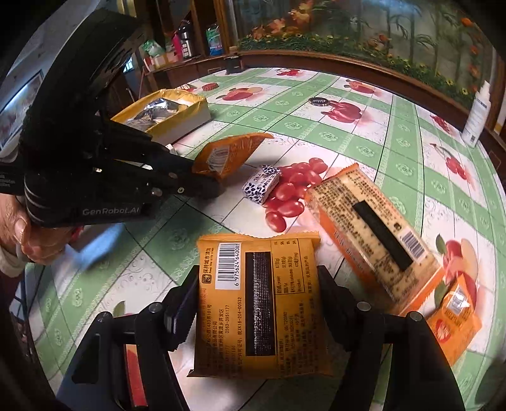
### With the barcode as the goal, is the required motion of the long orange cracker pack to the left or to the right in the image?
left

### which direction does the black-and-white candy need to be dragged to reach the long orange cracker pack, right or left?
right

### Vertically in the image, from the barcode to the black-and-white candy: up or down?
up

### Is the barcode narrow enough to grasp if the fingers open to 3 cm?
yes

